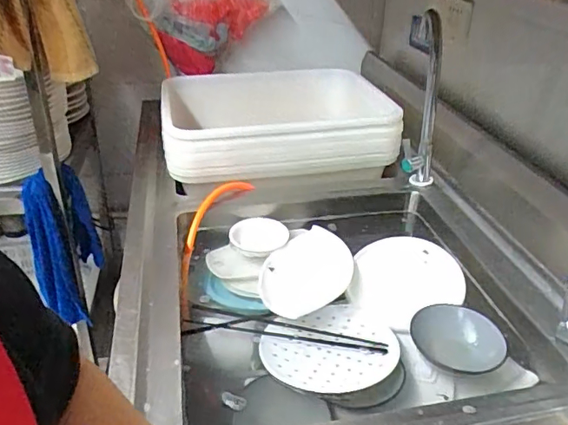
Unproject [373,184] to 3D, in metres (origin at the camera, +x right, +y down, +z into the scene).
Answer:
(0.196, -0.062, 1.100)

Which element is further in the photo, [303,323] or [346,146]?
[346,146]

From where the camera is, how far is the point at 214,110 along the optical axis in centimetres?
133.9

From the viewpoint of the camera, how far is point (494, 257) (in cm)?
88.7

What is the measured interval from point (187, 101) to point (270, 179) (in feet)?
1.425

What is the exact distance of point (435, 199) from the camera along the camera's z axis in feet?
3.472

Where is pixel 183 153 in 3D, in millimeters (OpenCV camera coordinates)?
(-208, -123, 1045)

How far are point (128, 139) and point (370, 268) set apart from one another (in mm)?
984

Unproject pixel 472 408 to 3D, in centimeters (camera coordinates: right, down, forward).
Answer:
(22.4, 23.3, 59.8)

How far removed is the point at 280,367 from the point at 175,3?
1.042m

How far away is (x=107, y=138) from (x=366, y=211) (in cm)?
98.5

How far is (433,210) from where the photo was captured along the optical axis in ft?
3.424

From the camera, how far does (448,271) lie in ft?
2.891

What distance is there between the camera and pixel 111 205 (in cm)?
166.5

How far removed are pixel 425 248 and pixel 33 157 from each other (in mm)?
803

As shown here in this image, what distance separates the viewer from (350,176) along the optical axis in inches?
43.39

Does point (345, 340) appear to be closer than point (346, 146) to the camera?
Yes

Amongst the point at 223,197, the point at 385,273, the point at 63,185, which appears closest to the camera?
the point at 385,273

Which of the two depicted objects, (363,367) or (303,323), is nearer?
(363,367)

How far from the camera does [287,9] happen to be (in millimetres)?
1529

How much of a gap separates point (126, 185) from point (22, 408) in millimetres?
1489

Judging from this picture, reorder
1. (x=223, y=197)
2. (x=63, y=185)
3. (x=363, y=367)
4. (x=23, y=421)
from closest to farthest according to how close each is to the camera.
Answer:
(x=23, y=421), (x=363, y=367), (x=223, y=197), (x=63, y=185)

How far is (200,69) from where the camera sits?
1.390 meters
